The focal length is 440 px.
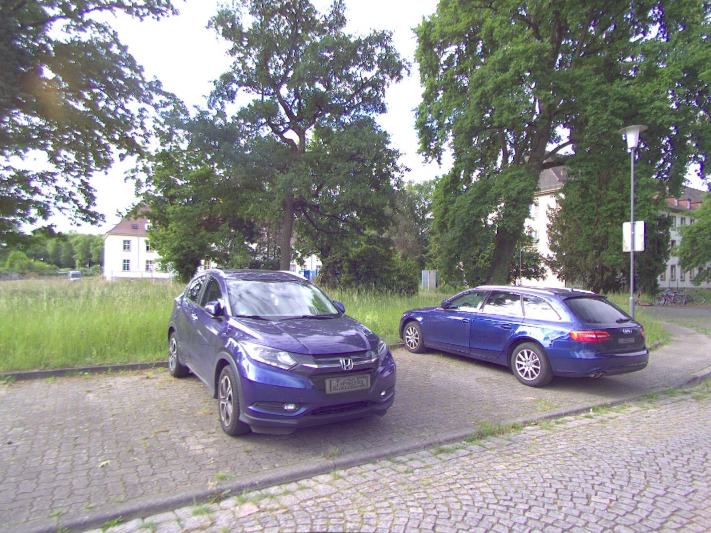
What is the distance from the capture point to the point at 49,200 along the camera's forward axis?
2557cm

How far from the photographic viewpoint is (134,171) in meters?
47.6

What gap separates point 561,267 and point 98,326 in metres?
41.8

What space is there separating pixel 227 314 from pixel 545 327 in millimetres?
4549

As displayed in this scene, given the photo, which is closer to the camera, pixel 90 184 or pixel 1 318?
pixel 1 318

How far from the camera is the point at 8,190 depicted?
2205 cm

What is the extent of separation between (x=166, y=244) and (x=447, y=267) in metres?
31.9

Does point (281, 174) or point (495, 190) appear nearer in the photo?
point (281, 174)

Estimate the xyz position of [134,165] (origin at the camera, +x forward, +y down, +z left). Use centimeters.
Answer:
(4753, -1081, 2461)

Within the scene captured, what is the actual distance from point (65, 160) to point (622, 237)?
26264 millimetres

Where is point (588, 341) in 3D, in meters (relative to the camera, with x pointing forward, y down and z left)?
(6.17, 0.99, -3.18)

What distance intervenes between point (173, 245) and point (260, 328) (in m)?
49.3

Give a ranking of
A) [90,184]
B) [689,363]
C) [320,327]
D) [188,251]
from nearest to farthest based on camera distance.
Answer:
[320,327] → [689,363] → [90,184] → [188,251]

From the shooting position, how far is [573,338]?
6.27 meters

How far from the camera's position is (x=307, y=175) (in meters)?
20.7

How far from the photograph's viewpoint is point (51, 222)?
1014 inches

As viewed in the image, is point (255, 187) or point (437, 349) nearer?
point (437, 349)

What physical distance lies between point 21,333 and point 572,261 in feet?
137

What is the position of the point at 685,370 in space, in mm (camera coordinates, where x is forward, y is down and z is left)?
(7595, 1667, -5501)

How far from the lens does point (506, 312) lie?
7281 millimetres

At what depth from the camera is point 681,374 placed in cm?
738

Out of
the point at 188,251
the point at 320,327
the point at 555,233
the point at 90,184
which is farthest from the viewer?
the point at 188,251

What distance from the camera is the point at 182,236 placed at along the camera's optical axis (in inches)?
2007
